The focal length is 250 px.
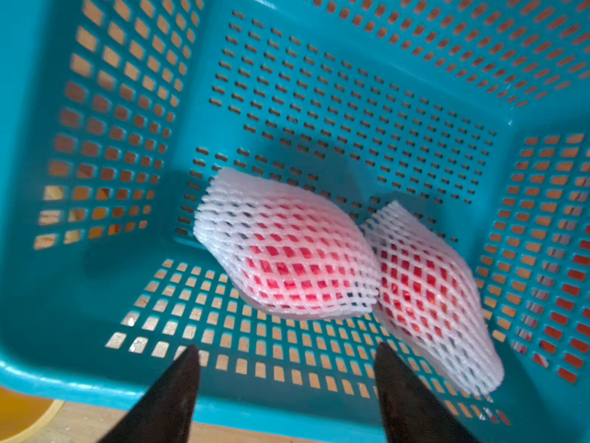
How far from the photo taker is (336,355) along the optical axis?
16.5 centimetres

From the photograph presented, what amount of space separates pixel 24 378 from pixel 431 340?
21.2cm

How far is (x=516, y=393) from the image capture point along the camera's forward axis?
0.619 feet

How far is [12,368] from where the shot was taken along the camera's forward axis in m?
0.098

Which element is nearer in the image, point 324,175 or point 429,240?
point 429,240

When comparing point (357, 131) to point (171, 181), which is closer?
point (171, 181)

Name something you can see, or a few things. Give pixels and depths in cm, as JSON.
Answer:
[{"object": "teal basket", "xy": [56, 57], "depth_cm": 9.3}]

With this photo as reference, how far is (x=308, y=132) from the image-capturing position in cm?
20.6

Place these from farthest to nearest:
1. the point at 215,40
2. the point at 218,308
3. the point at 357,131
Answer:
the point at 357,131, the point at 215,40, the point at 218,308

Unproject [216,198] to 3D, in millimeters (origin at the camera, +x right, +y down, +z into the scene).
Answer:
(-47, -13, 145)

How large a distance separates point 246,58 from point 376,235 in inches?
6.51

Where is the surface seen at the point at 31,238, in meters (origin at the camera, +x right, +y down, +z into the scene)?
(-0.113, 0.007, 0.103)

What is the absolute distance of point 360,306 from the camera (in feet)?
0.544

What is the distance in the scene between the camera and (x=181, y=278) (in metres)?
0.170

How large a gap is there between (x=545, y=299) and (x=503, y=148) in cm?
12.7

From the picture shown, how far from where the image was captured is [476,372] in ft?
0.515

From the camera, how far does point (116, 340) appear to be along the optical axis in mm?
121

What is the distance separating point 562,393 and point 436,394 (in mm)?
89
